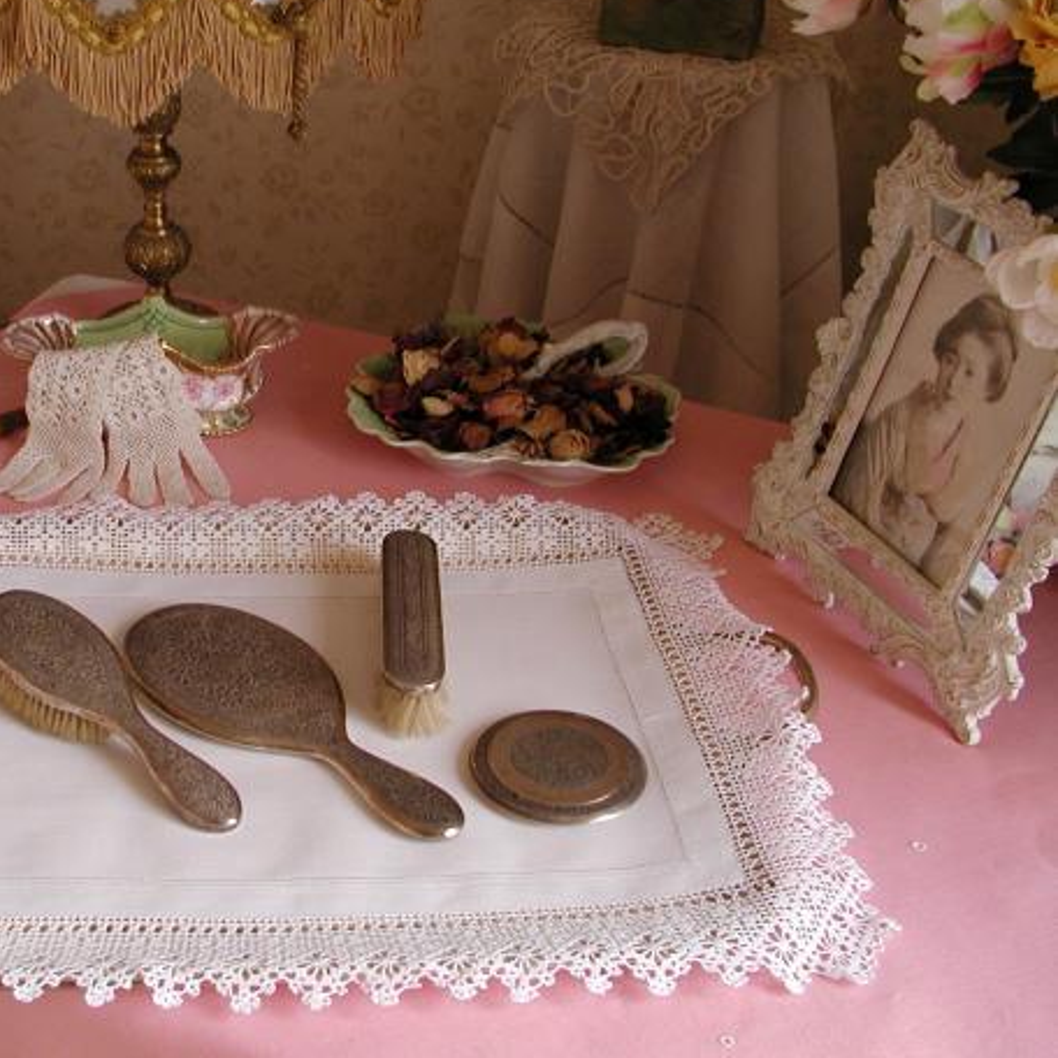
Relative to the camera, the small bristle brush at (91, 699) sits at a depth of 4.0 feet.
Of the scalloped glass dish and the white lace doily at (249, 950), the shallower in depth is the white lace doily.
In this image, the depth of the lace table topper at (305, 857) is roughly 3.8 feet.
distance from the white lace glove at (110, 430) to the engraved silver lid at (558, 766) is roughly 1.3 feet
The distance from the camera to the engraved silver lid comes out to 3.9 feet.
